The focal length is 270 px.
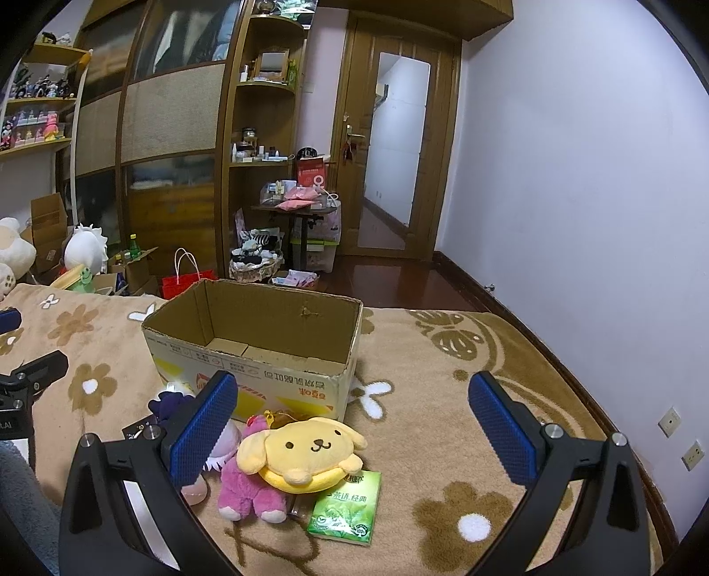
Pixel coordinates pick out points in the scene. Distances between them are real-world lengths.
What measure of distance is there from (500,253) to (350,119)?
133.6 cm

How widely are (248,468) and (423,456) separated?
0.189m

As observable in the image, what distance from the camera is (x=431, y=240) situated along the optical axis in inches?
85.31

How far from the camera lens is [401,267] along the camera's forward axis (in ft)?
6.885

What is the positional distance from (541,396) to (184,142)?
1643mm

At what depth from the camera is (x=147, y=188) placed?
1154mm

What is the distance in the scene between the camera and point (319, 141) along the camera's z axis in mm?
1664

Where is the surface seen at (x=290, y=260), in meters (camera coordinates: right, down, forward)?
(-0.387, -0.206, 1.653)

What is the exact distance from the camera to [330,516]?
17.2 centimetres

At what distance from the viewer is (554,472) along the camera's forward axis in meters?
0.045

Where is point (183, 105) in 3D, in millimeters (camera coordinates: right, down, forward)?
(-858, -954, 930)

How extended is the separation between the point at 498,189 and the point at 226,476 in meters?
1.781

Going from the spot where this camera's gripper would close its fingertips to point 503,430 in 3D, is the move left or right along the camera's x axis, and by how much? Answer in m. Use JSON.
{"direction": "right", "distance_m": 0.048}

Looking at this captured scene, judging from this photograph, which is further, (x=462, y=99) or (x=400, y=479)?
(x=462, y=99)

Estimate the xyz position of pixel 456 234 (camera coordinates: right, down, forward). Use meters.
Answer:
(0.780, -0.456, 1.945)

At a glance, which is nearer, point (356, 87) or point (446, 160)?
point (356, 87)

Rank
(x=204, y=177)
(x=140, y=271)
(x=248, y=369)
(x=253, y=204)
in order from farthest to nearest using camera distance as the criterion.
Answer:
(x=253, y=204)
(x=204, y=177)
(x=140, y=271)
(x=248, y=369)

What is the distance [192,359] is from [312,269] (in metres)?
1.464

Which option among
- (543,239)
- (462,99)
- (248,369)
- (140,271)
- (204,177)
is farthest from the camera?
(462,99)

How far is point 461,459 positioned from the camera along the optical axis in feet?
0.825

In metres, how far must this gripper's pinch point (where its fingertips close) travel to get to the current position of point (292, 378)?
0.116

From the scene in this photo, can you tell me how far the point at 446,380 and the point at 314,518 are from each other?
0.263 meters

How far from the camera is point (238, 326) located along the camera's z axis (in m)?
0.389

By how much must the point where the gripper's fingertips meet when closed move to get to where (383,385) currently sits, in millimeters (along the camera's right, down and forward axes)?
(40, 88, 228)

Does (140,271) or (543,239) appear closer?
(140,271)

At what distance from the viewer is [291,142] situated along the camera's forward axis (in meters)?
1.360

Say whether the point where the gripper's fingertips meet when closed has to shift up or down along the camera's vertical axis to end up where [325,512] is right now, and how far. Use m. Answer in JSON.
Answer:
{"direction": "down", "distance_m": 0.148}
